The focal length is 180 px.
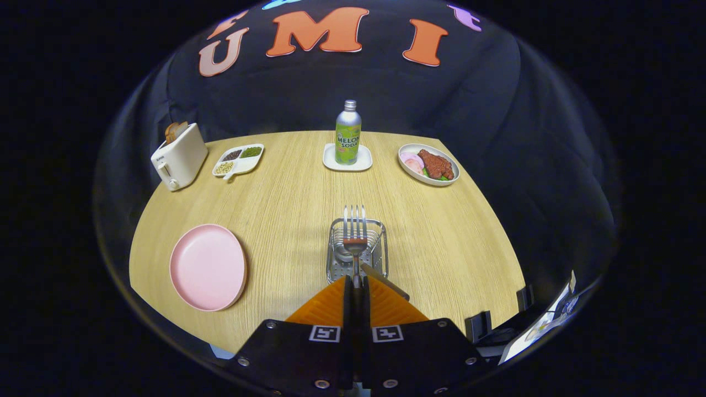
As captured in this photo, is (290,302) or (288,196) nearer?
(290,302)

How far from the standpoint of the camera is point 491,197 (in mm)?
694

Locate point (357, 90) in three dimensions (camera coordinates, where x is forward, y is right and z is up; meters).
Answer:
(0.551, 0.001, 0.499)

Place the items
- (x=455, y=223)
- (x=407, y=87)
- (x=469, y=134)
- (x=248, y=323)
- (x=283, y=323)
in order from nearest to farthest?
(x=283, y=323)
(x=248, y=323)
(x=455, y=223)
(x=407, y=87)
(x=469, y=134)

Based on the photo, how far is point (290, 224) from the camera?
1.137ft

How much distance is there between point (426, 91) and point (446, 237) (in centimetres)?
62.5

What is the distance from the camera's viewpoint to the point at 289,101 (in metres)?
0.574

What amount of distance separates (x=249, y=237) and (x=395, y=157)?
1.549ft

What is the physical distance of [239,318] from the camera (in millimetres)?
198

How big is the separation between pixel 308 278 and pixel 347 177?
11.62 inches

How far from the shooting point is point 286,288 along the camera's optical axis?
256 millimetres

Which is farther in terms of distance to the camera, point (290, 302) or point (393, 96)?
point (393, 96)

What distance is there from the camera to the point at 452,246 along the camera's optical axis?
33.2cm

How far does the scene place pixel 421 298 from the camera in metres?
0.257

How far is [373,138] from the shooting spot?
0.614 meters

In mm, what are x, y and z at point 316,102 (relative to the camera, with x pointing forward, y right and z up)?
(588, -162, 468)

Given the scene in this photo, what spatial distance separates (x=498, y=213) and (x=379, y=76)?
0.839 m

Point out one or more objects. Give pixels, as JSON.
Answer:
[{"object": "wire cutlery holder", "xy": [381, 251]}, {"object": "fork", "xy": [355, 234]}]
